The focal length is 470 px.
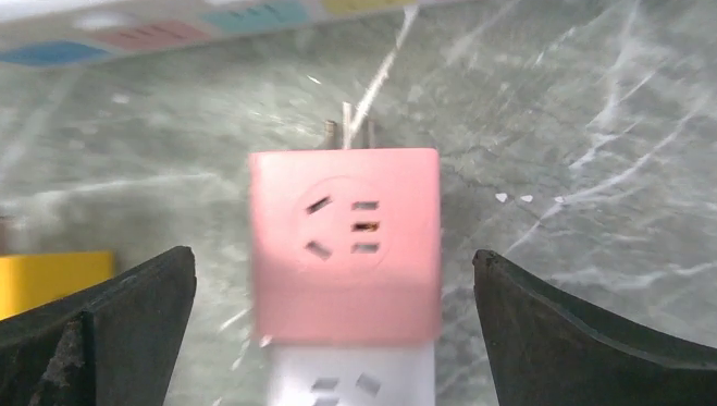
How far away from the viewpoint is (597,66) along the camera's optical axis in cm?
19.6

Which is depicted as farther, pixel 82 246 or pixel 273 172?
pixel 82 246

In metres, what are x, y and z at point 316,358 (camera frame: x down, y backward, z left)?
(0.051, -0.154, 0.014)

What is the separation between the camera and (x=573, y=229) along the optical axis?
202 millimetres

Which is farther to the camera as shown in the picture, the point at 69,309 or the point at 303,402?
the point at 303,402

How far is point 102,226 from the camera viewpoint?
0.704 ft

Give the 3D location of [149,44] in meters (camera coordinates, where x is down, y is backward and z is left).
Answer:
(-0.064, -0.186, 0.084)

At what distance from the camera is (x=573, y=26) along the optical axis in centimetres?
19.5

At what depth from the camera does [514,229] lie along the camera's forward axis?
203mm

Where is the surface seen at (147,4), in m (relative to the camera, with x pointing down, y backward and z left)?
(-0.060, -0.139, 0.063)

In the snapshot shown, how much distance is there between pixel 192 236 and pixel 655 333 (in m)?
0.182

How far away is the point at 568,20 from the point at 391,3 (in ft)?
0.246

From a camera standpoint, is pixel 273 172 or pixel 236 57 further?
pixel 236 57

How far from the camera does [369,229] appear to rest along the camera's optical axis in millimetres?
144

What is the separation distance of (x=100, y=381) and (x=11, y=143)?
0.175 metres

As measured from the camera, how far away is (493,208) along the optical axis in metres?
0.203

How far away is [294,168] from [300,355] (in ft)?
0.201

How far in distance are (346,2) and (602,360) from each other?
0.144 metres

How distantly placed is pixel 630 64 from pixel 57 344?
0.216 metres

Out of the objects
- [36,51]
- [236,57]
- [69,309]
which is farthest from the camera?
[236,57]

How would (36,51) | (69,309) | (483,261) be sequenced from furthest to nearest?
(36,51), (483,261), (69,309)

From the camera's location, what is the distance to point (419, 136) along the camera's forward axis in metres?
0.203

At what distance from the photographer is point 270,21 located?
0.590 feet
